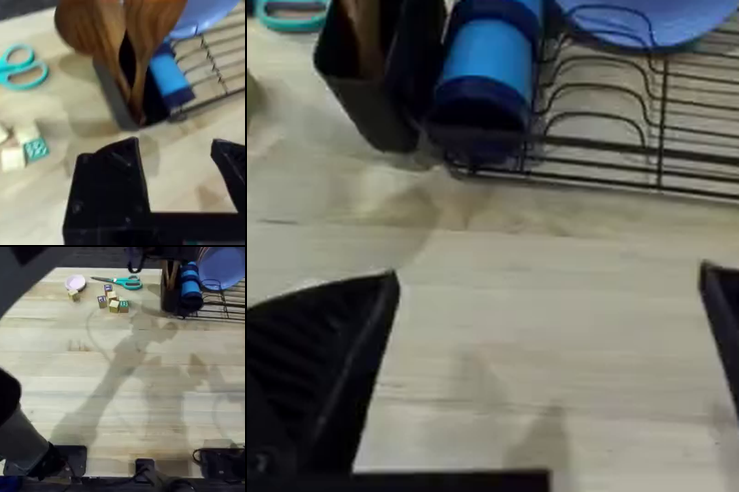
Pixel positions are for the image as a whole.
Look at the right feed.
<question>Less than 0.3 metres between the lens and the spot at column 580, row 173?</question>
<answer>No</answer>
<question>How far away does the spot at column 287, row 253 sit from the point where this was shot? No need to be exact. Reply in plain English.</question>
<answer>The spot at column 287, row 253 sits about 0.54 metres away.</answer>
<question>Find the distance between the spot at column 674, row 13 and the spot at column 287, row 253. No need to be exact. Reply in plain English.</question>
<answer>0.38 metres or so.</answer>
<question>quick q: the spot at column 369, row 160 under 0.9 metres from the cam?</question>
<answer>Yes</answer>
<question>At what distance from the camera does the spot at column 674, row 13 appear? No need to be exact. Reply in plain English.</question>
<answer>Approximately 0.56 metres.</answer>
